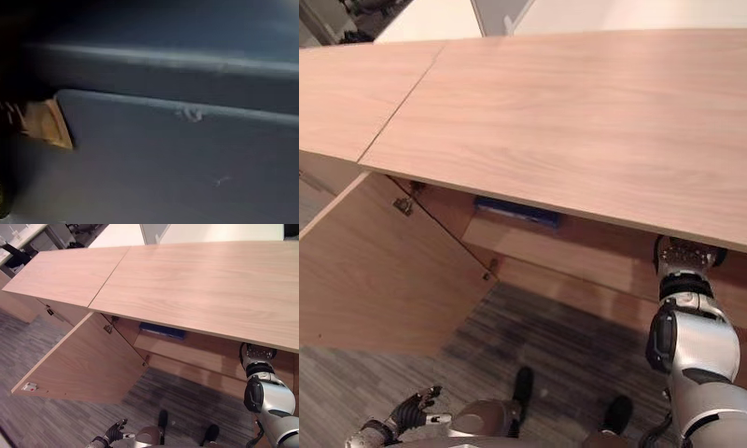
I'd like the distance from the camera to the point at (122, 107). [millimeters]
Around 74mm.
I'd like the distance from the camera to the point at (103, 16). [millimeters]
Around 76mm.
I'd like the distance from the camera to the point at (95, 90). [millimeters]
Around 74mm.
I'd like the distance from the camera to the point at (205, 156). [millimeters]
Around 79mm.
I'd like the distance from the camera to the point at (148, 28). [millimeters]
Around 73mm.
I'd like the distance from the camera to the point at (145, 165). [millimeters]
Around 81mm.
